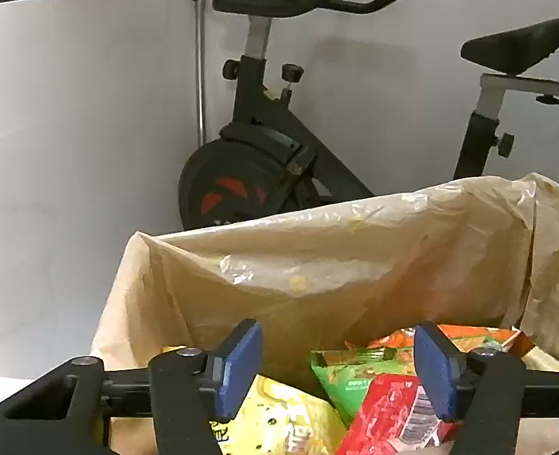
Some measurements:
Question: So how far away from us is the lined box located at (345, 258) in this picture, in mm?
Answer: roughly 285 millimetres

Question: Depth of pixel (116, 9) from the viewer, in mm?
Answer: roughly 1155 millimetres

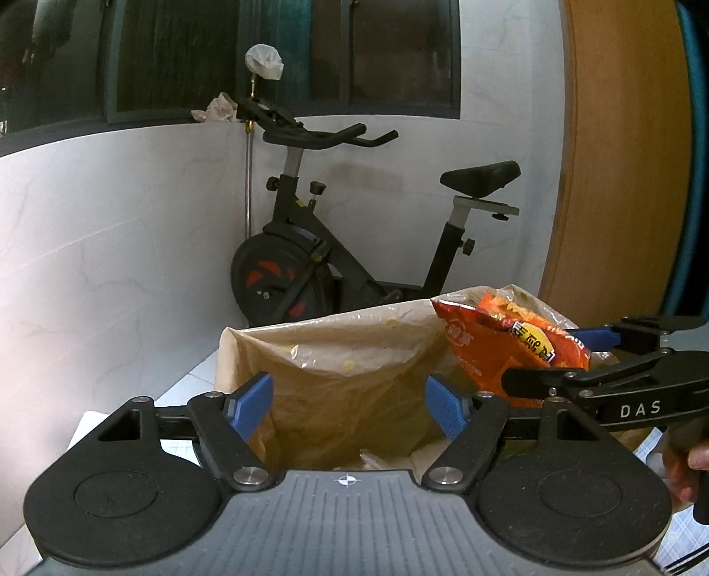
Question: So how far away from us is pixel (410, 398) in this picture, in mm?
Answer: roughly 317 millimetres

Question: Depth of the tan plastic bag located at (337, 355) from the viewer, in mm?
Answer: roughly 262 millimetres

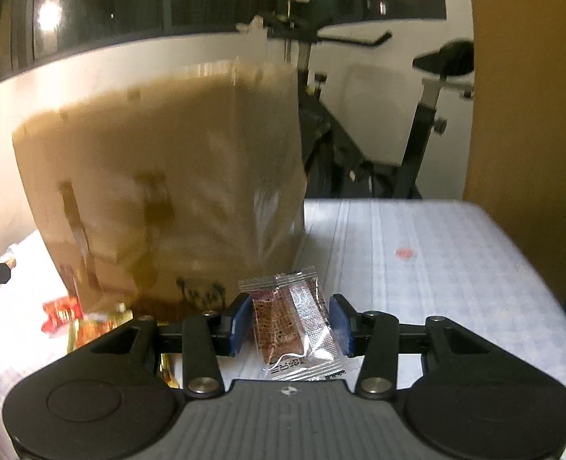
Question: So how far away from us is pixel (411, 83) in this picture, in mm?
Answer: roughly 1015 millimetres

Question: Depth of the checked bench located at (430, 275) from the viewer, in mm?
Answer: roughly 311 millimetres

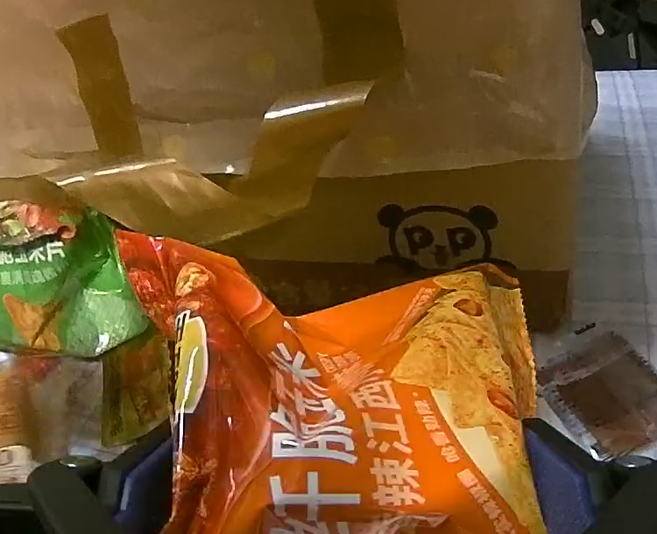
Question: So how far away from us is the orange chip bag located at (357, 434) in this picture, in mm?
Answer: roughly 124 millimetres

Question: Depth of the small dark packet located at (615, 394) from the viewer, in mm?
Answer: roughly 242 millimetres

